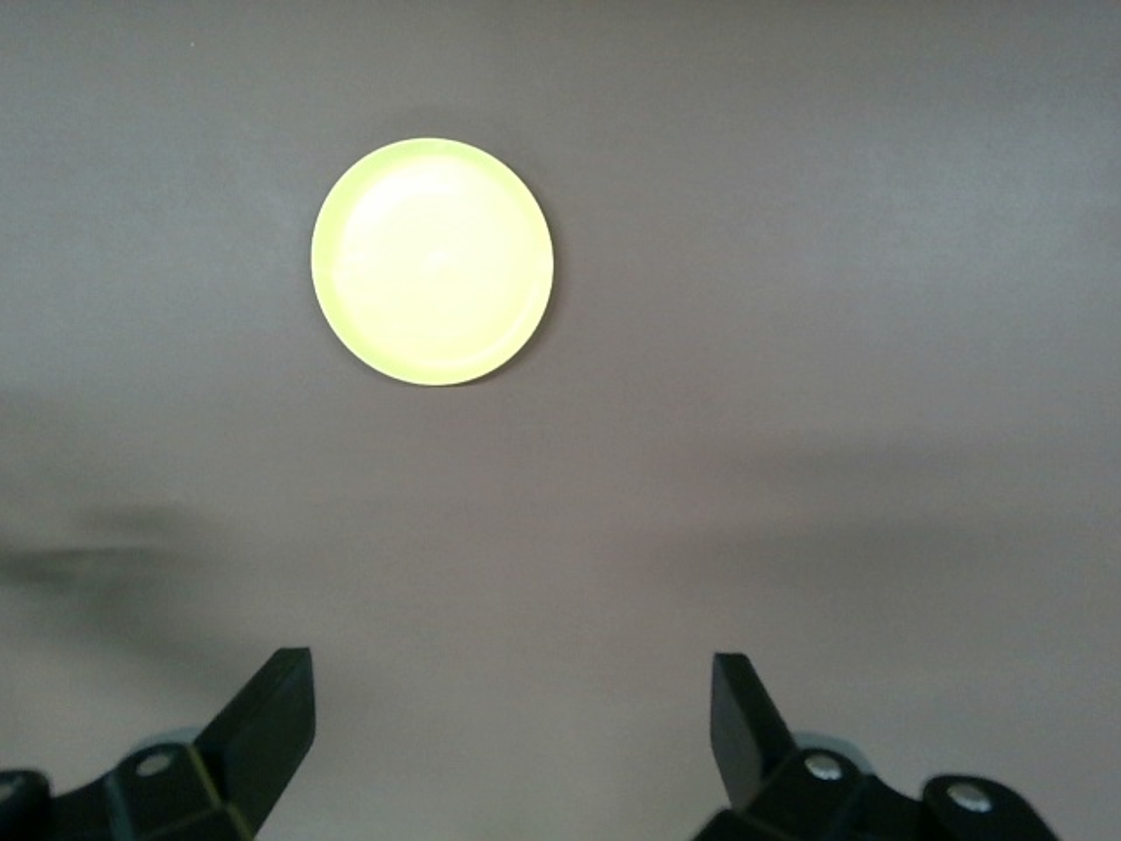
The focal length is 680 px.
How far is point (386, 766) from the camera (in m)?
0.603
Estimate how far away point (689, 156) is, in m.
0.519
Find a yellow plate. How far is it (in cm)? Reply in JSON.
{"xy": [430, 240], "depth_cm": 52.1}
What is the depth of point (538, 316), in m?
0.523
